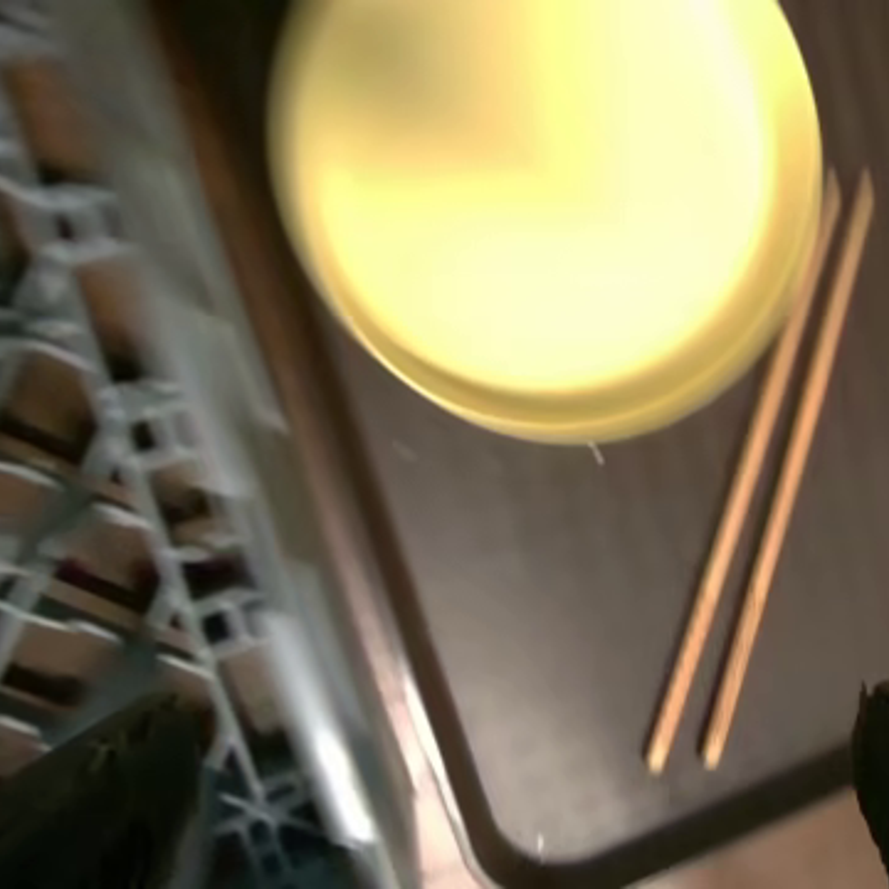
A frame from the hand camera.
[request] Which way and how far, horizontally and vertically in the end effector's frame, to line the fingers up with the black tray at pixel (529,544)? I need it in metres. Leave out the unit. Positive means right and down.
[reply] (0.005, 0.094)
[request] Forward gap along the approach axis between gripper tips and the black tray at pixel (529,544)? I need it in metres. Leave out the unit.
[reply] 0.184
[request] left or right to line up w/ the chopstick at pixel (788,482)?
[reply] right
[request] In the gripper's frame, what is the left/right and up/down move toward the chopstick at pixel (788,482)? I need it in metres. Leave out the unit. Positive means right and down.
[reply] (0.110, 0.084)
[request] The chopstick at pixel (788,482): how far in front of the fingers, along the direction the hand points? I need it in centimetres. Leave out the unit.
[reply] 21.4
